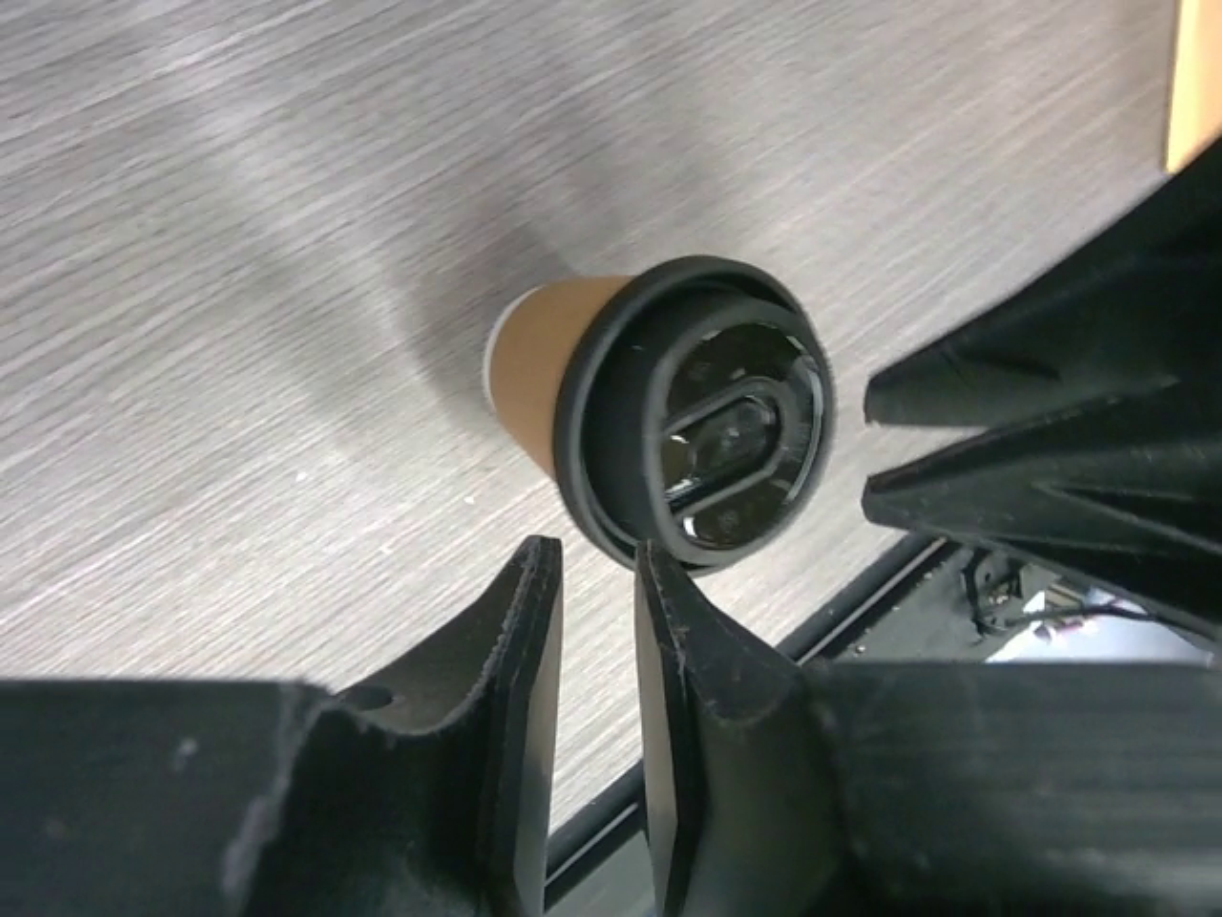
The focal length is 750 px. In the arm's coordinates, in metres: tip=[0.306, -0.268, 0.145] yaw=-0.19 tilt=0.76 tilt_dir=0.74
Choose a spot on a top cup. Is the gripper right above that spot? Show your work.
Top cup: pixel (669, 390)
Where the gripper would land: (409, 418)
Gap right in the picture ≈ 0.033 m
Gap up in the picture ≈ 0.027 m
Picture right, in the arm's axes = (cos(yaw), sin(yaw)) = (cos(-0.19), sin(-0.19)) = (0.982, -0.189)
Picture up, in the arm's axes = (-sin(yaw), cos(yaw)) = (0.189, 0.982)
Move = gap right · picture right + gap up · picture up = 0.033 · (0.982, -0.189) + 0.027 · (0.189, 0.982) = (0.038, 0.020) m
Target = tip + move = (0.306, -0.268) + (0.038, 0.020) = (0.344, -0.248) m
Distance to move = √(0.038² + 0.020²) = 0.043 m
Lined up (within 0.02 m)? 0.043 ≥ 0.02, so no
